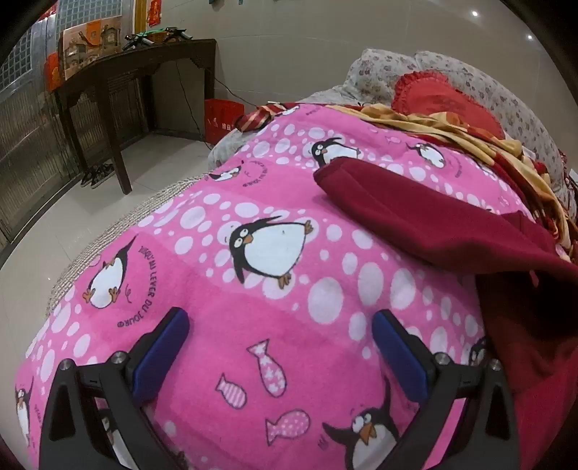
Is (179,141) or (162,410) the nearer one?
(162,410)

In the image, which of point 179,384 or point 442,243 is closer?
point 179,384

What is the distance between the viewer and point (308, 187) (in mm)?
171

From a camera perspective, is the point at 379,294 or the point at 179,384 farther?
the point at 379,294

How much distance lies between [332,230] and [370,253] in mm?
26

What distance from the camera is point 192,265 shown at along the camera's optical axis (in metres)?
0.120

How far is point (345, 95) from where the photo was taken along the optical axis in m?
0.680

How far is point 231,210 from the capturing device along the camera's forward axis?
158 millimetres

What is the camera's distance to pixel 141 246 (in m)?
0.131

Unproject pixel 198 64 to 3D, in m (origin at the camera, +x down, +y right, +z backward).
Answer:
(-1.181, -0.521, -0.992)

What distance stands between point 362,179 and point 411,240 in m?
0.053

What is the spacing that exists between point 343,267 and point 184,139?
71.09 inches

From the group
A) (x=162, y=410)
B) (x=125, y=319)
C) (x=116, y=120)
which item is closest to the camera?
(x=162, y=410)

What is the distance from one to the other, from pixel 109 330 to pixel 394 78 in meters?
0.935

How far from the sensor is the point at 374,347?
94 mm

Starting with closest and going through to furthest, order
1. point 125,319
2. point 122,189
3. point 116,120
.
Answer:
point 125,319 → point 122,189 → point 116,120

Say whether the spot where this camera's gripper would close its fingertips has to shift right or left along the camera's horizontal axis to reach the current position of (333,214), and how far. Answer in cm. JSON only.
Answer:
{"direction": "right", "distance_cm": 3.5}

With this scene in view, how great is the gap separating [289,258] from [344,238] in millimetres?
34

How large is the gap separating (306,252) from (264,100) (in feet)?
4.543

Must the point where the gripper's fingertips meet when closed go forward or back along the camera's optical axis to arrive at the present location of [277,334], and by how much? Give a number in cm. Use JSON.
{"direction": "back", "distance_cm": 3.9}

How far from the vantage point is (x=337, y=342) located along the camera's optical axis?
93 millimetres

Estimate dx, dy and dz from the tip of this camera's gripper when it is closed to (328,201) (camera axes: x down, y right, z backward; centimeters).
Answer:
(-6.7, 3.4, -1.8)

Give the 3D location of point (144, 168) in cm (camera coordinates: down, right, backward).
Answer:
(-52.6, -89.9, -121.4)

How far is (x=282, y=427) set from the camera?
6.8cm

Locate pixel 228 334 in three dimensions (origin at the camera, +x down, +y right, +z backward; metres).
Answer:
(0.038, -0.022, -0.090)

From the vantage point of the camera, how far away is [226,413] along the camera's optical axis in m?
0.068

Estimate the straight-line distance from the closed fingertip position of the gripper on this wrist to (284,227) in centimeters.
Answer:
4.7
